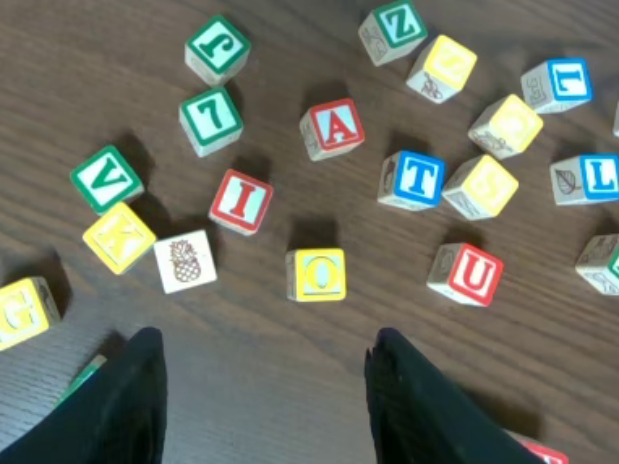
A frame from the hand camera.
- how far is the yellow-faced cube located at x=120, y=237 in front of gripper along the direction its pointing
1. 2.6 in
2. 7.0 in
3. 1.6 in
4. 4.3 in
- 2
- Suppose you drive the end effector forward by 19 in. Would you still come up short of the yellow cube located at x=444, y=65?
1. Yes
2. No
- 2
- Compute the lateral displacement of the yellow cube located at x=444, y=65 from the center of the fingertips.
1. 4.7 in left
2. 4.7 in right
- 2
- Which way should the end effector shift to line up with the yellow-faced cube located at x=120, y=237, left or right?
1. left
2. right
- 1
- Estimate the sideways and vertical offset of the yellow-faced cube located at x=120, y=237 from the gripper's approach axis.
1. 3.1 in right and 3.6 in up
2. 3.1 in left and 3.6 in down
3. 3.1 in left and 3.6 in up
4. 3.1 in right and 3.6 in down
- 2
